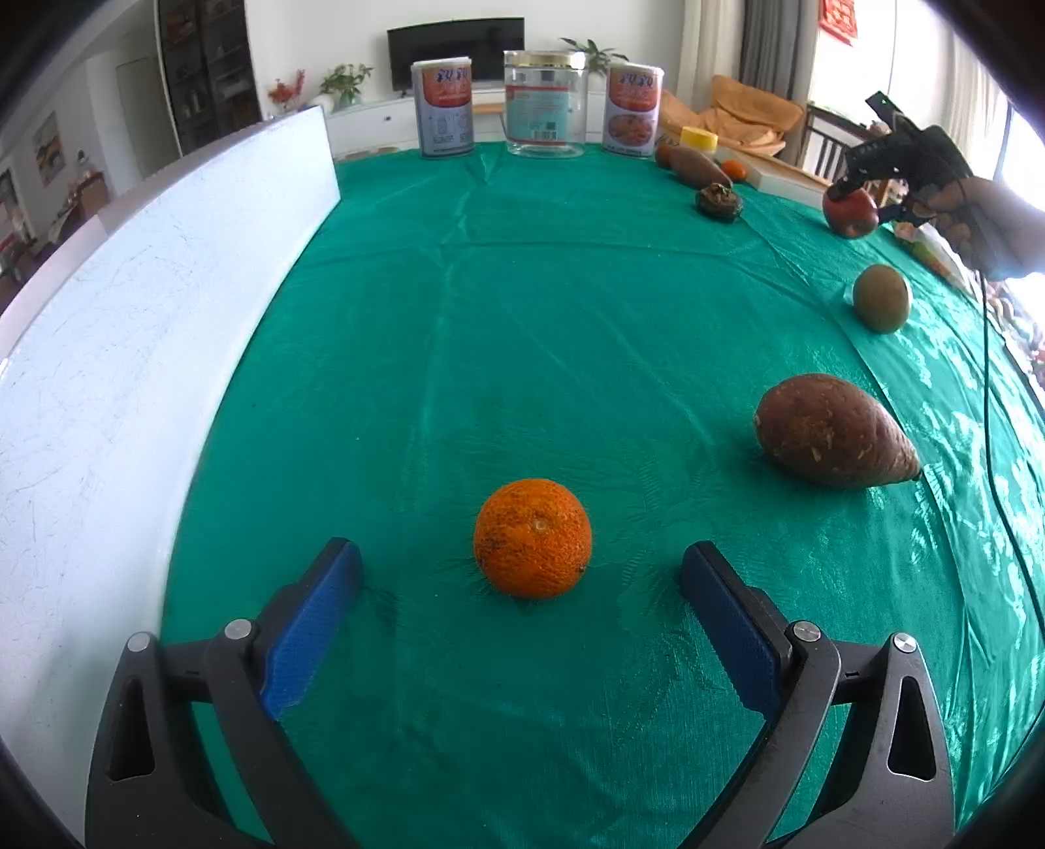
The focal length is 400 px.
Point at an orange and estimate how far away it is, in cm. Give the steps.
Location: (532, 537)
Opposite edges: (532, 479), (532, 599)
Size in the image = 599 - 479 = 120 px
Actual size ≈ 3.1 cm
Depth = focal length × actual size / size in the image = 400 × 3.1 / 120 = 10.3 cm
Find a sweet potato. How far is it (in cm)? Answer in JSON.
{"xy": [829, 432], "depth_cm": 10.4}
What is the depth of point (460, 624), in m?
0.103
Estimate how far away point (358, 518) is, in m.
0.122
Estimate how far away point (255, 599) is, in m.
0.103
